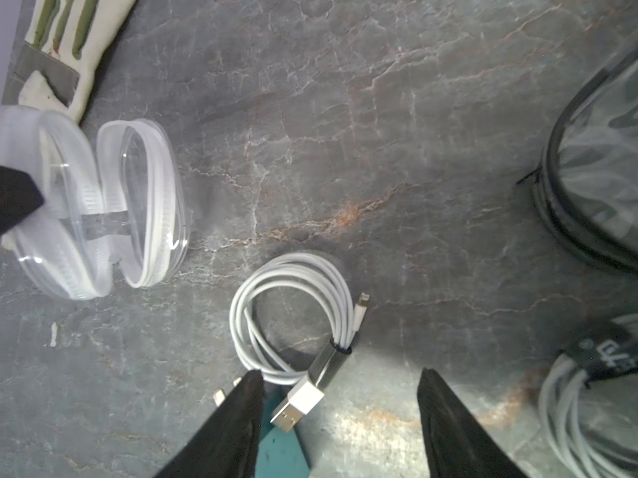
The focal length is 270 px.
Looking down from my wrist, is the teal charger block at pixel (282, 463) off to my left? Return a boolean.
True
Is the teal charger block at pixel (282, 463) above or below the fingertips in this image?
Below
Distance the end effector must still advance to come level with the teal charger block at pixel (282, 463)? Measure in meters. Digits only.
0.008
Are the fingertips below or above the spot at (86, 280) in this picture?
Below
